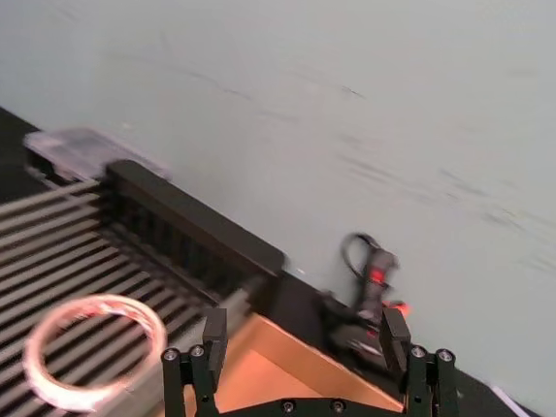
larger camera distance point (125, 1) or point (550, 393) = point (125, 1)
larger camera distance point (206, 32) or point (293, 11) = point (206, 32)
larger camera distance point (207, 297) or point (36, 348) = point (207, 297)
